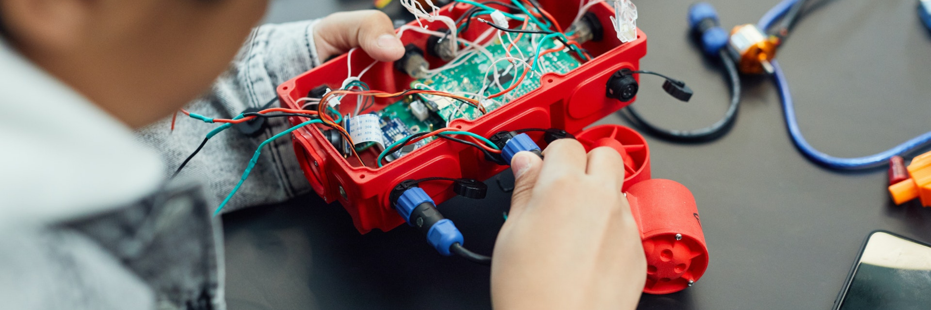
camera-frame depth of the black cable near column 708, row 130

52.8 centimetres

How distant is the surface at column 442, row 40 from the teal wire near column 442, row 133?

8.9 centimetres

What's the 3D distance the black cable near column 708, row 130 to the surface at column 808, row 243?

9.8 centimetres

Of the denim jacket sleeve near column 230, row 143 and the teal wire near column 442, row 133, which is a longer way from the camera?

The denim jacket sleeve

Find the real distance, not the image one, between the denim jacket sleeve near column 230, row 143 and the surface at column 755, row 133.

34.7 centimetres

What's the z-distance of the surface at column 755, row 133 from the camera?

53.3 centimetres

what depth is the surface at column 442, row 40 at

49.4 centimetres

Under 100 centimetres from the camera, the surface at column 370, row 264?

Yes

